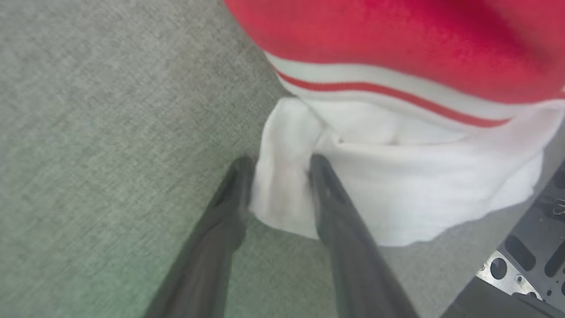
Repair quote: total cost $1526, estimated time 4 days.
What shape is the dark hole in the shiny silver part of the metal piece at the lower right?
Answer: The hole is round.
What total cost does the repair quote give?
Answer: The quote gives a total cost of $1526.
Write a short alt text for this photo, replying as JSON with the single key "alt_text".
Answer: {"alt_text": "Dark gripper fingers reaching the white part of a red and white garment on a grey-green surface"}
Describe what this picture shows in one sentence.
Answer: Two dark gripper fingers are at the white part of a red and white piece of clothing lying on a grey-green textured surface.
I want the depth gap: how far behind the point at (116,78) is the point at (405,250)? Measure in cm.
Answer: approx. 3.0 centimetres
